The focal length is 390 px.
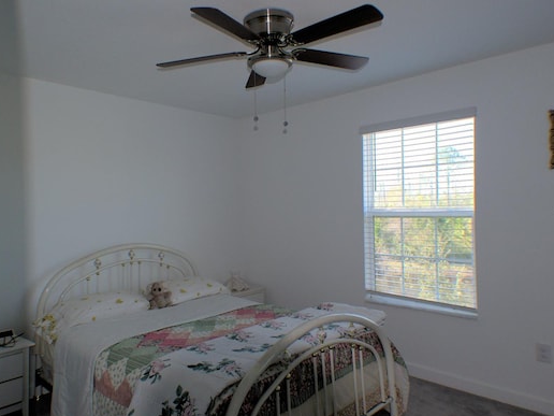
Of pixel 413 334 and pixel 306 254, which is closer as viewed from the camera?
pixel 413 334

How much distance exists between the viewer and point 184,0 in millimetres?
1958

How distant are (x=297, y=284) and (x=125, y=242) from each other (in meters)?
1.81

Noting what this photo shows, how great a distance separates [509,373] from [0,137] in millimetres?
4100

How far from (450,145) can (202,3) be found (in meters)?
2.21

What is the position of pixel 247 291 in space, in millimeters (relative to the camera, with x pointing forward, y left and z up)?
(4162, 318, -888)

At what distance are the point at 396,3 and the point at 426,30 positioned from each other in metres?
0.44

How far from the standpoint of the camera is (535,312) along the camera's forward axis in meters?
2.85

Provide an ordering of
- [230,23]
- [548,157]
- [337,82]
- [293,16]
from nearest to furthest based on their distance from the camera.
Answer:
[230,23], [293,16], [548,157], [337,82]

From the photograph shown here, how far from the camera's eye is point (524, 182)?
2.89 meters

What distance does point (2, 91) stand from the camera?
2.84 metres

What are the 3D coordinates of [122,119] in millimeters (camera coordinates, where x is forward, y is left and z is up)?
(3594, 1437, 819)

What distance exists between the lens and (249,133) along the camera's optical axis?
460 centimetres

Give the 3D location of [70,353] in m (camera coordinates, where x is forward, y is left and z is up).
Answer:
(2.38, 1.29, -0.91)

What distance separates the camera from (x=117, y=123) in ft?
11.7

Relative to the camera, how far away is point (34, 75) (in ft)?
9.65

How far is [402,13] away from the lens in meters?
2.20

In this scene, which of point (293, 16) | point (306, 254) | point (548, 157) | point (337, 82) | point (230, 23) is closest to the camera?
point (230, 23)

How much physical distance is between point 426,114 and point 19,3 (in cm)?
287

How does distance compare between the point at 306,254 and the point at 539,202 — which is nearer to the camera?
the point at 539,202

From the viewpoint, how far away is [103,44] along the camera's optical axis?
95.6 inches

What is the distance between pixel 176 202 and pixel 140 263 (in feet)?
2.44

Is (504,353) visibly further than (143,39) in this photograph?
Yes
